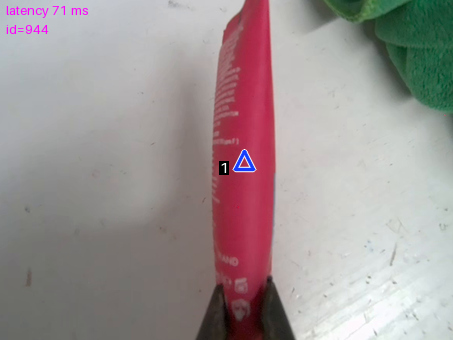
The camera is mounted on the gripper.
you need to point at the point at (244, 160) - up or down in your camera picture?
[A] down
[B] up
B
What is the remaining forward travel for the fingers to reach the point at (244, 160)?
0.6 cm
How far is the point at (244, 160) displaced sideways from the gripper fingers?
right: 0.1 cm
